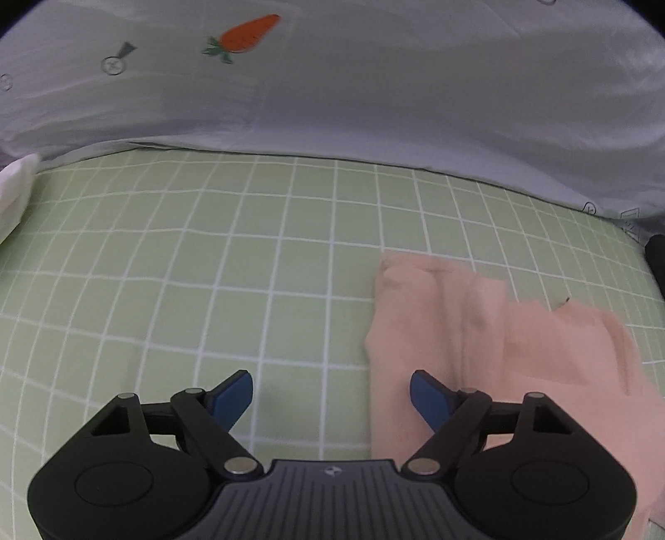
Q: Give a pixel on a green checked sheet, and its distance along the optical axis in m.
A: (207, 266), 0.20 meters
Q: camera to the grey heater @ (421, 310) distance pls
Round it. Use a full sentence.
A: I don't see the grey heater anywhere in the frame.
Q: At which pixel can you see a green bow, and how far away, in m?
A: No green bow in view, so I can't say.
Q: Work out how far the point at (475, 192) is from the camera's viewpoint. Round it. Use a full sentence.
A: The camera sees the point at (475, 192) at a depth of 0.28 meters.
Q: camera to the point at (580, 300) distance pls
Round it. Use a full sentence.
A: The point at (580, 300) is at a depth of 0.23 meters.
